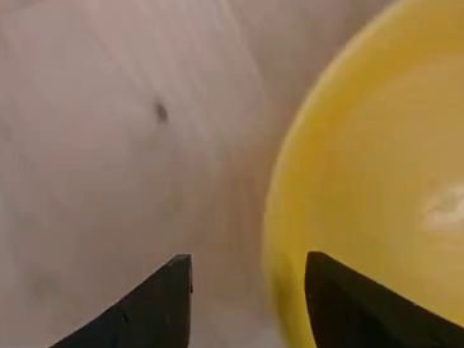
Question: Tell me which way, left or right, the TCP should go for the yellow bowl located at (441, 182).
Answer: right

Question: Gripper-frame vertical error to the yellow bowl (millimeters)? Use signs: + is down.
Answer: -17

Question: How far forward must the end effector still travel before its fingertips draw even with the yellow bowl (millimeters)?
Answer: 23

